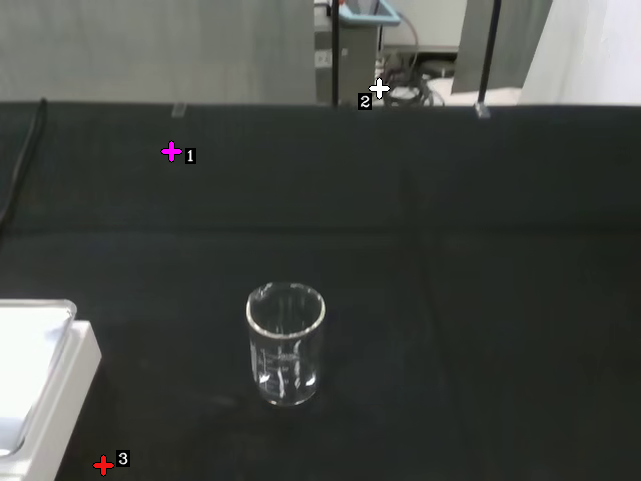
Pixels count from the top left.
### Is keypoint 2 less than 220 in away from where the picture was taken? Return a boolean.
True

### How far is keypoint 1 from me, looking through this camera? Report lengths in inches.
35.2

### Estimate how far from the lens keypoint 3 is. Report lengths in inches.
20.2

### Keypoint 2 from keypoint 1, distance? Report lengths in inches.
67.0

